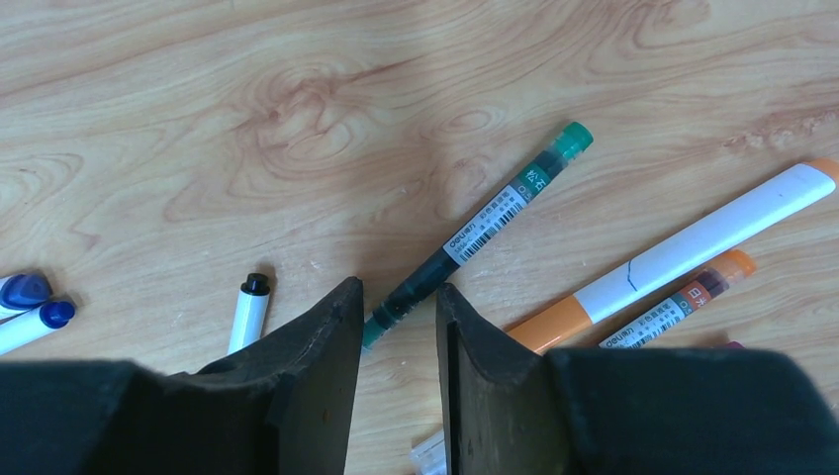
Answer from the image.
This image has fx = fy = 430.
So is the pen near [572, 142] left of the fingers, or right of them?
Right

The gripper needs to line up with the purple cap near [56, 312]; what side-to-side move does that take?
Left 117 mm

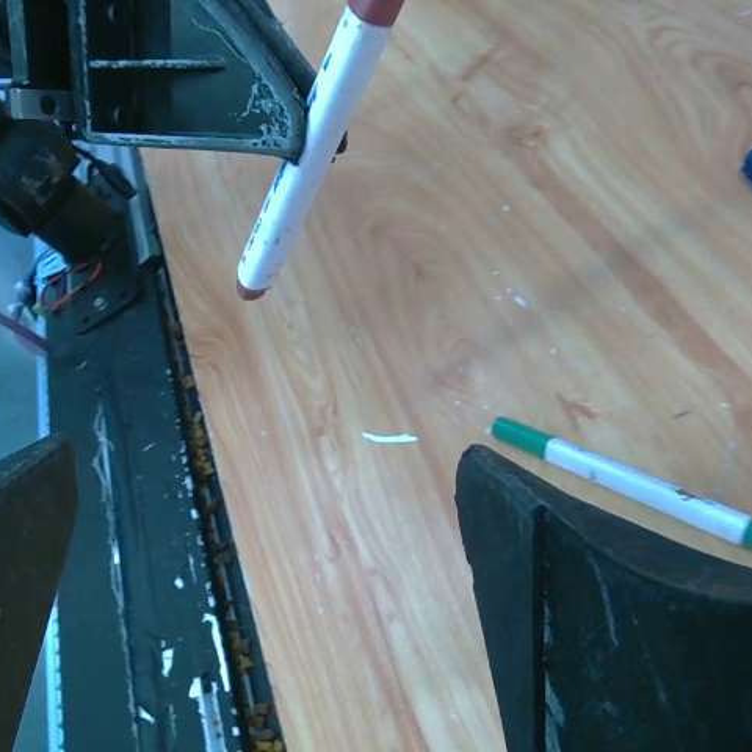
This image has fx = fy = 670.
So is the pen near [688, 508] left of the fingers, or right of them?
Right

